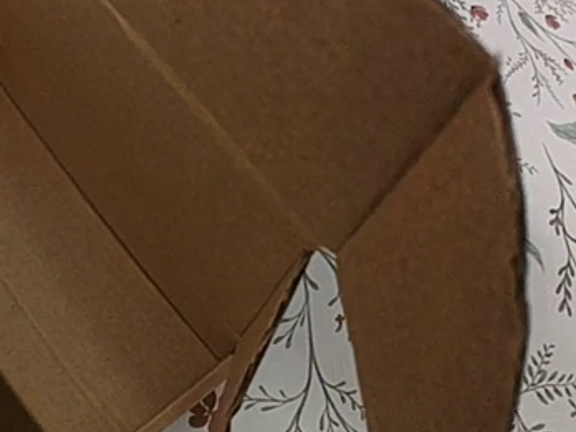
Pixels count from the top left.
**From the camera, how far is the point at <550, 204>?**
26.5 centimetres

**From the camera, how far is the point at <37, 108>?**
20.4 centimetres

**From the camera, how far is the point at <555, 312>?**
24.5 centimetres

